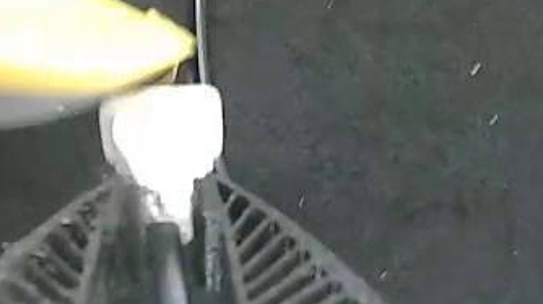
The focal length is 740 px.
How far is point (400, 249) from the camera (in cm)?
22.6
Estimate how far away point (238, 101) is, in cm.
22.9
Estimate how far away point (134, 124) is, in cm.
13.4
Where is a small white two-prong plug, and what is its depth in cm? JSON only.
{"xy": [165, 135], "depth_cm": 13.2}
